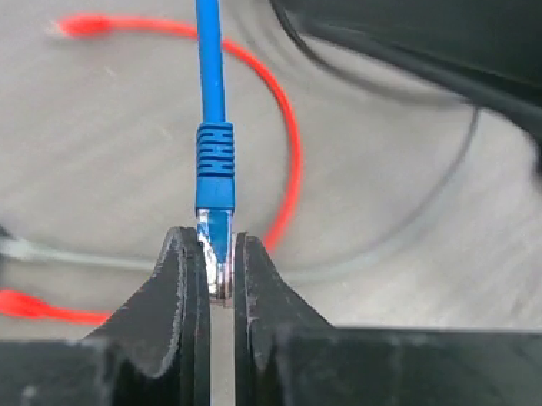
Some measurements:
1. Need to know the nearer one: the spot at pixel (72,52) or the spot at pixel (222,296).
spot at pixel (222,296)
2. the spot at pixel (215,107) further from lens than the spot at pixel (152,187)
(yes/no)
no
